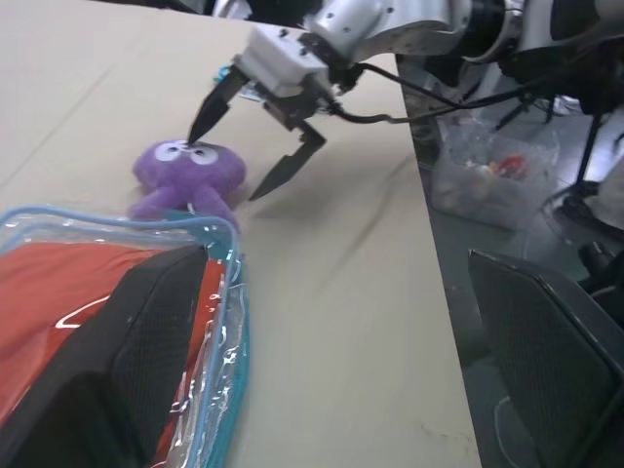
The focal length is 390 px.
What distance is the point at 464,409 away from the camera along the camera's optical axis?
0.268 meters

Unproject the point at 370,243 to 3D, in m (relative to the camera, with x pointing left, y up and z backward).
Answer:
(-0.056, -0.007, -0.360)

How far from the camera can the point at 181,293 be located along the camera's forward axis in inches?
3.29

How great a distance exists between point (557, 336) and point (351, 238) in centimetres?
29.4

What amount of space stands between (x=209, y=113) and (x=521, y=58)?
0.931 ft

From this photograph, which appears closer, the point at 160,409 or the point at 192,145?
the point at 160,409

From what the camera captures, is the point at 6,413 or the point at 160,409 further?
the point at 6,413

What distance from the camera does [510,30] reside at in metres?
0.330

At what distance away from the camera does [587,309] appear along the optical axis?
0.220ft

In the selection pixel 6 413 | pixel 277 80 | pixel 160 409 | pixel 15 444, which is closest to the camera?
pixel 15 444

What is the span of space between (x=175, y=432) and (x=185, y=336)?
0.178 meters

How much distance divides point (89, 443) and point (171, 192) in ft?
1.010

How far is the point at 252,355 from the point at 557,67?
1.150ft

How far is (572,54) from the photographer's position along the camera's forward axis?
31.0cm

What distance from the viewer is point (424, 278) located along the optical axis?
1.114 feet

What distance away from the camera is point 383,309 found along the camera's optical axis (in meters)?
0.312

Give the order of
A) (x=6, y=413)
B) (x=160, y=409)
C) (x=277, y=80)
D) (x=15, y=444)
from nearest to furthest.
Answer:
(x=15, y=444) < (x=160, y=409) < (x=6, y=413) < (x=277, y=80)

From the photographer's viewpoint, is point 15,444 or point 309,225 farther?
point 309,225

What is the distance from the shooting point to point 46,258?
0.285m

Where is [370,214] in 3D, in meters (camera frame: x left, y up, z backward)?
(-0.059, 0.022, -0.386)

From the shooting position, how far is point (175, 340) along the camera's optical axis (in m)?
0.078

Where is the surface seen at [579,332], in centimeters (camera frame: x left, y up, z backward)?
(-4.5, -1.6, -6.4)

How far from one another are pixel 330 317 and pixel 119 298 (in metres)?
0.245
